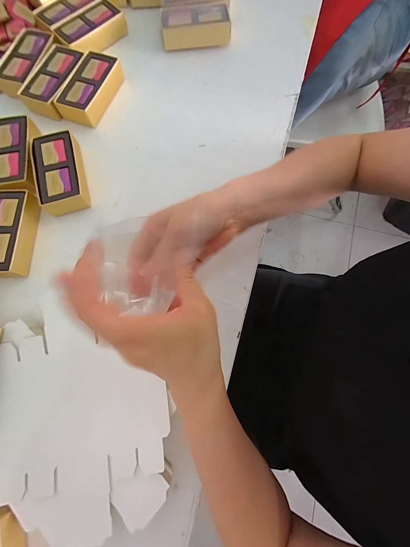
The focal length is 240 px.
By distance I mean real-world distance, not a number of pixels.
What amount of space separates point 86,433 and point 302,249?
1037mm

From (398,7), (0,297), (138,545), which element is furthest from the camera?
(398,7)

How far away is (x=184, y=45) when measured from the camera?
1.350 ft

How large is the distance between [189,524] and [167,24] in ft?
2.254

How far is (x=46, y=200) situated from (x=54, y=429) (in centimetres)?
27.3

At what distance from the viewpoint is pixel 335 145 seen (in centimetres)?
28.7

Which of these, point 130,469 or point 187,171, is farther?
point 187,171

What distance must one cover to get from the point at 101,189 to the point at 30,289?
167mm

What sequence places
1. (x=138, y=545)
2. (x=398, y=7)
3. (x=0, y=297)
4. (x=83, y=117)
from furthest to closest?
(x=398, y=7) > (x=83, y=117) > (x=0, y=297) > (x=138, y=545)

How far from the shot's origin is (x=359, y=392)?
0.337m

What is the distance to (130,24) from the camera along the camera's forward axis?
1.395 ft

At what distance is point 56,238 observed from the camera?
33.1cm

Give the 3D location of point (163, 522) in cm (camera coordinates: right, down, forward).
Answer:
(-4.2, 25.0, 24.6)

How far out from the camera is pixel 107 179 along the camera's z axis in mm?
358

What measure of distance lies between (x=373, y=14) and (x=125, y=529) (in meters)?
0.968

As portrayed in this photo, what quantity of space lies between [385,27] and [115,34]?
0.585 meters

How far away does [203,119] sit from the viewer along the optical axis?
38.3 centimetres

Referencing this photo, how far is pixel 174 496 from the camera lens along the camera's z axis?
25.7 centimetres

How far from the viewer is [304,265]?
1068 mm

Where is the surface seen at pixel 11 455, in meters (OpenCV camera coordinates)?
(-0.199, 0.187, 0.253)

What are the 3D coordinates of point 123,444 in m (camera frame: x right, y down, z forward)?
(-0.085, 0.177, 0.253)

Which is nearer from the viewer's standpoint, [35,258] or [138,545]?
[138,545]
